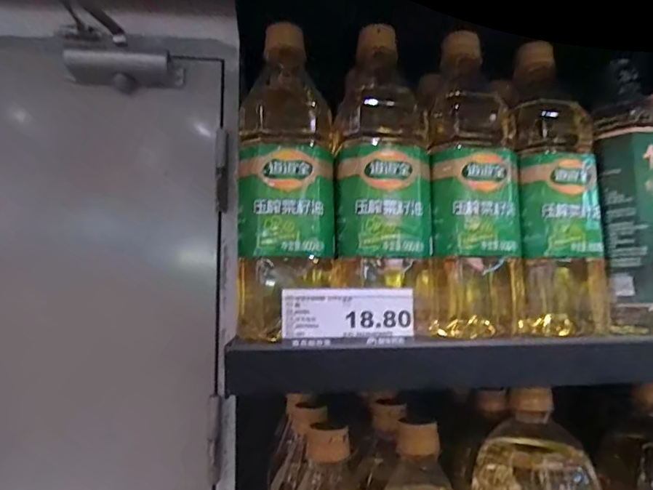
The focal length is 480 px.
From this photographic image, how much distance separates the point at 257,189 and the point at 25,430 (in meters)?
0.93

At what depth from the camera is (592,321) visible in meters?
0.39

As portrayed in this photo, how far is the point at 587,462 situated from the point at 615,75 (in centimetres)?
33.2

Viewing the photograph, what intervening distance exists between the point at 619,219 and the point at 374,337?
23.4 centimetres

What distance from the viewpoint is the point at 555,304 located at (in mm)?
400

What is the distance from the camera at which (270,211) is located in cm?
34.7

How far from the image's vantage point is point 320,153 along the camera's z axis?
364 millimetres

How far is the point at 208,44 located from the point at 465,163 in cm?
52.0

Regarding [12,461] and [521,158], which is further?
[12,461]

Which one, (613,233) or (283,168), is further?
(613,233)

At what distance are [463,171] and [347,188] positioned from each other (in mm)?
90

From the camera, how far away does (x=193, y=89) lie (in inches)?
28.97

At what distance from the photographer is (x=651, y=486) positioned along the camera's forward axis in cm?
38.5

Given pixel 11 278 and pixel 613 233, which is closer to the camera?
pixel 613 233

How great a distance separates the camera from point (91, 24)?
69.9 centimetres

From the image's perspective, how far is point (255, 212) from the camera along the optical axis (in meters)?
0.35

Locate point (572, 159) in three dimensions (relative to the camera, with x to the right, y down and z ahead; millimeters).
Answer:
(200, -70, 388)

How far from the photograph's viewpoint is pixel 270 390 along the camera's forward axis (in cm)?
61.1

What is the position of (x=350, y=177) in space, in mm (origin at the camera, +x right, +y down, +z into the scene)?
(18, -51, 360)

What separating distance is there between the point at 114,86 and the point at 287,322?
551 mm

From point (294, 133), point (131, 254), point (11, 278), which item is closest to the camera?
point (294, 133)

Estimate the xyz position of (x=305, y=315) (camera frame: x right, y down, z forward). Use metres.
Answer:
(-0.014, 0.047, 0.321)

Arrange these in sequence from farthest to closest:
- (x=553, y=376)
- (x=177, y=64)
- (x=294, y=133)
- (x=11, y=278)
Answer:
(x=11, y=278)
(x=177, y=64)
(x=294, y=133)
(x=553, y=376)
